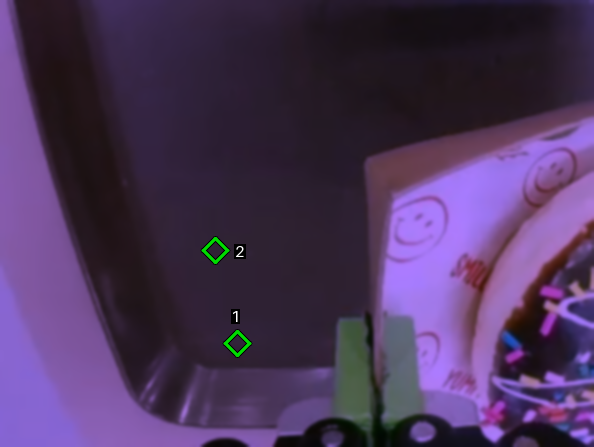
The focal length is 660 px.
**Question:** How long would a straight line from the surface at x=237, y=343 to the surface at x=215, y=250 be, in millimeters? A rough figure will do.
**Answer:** 54 millimeters.

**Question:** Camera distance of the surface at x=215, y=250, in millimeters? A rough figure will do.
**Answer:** 299 millimeters.

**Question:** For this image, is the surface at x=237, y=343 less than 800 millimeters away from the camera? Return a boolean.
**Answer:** True

